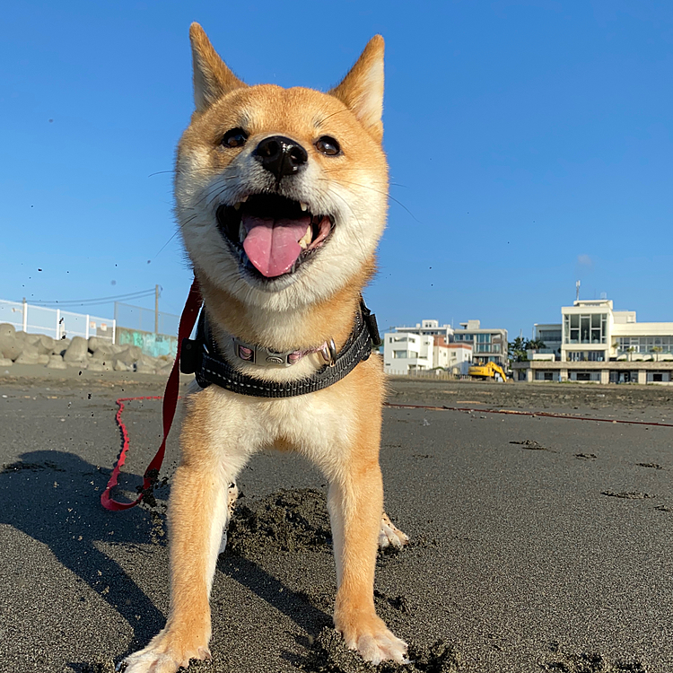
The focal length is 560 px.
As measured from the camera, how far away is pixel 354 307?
265cm

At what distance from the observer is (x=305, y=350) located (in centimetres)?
242

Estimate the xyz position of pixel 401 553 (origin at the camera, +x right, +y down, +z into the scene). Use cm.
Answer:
(34, 114, 296)

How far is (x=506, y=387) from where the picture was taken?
34.2 m

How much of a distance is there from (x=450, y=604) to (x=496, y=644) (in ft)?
1.16

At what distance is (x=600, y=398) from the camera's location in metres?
18.8

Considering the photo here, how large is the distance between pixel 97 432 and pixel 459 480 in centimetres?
433

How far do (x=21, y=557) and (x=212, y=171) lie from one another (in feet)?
6.77

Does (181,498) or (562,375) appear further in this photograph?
(562,375)

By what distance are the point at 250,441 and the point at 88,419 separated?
616 centimetres

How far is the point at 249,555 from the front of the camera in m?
2.88

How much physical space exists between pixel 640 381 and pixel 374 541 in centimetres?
7314

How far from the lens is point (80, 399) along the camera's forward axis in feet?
35.2

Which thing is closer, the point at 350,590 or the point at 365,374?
the point at 350,590

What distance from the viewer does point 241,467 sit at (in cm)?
250

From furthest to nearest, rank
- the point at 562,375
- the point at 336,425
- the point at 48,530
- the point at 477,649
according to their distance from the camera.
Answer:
the point at 562,375
the point at 48,530
the point at 336,425
the point at 477,649

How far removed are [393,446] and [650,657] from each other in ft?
14.0

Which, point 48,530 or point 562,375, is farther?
point 562,375

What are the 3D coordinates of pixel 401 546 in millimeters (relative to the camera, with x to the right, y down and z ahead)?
(351, 1129, 3035)

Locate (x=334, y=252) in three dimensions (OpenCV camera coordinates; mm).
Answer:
(-9, -341, 2287)

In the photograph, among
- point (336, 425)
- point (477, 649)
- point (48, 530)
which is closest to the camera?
point (477, 649)

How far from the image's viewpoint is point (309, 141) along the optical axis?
7.99 feet

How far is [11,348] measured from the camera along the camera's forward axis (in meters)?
19.7
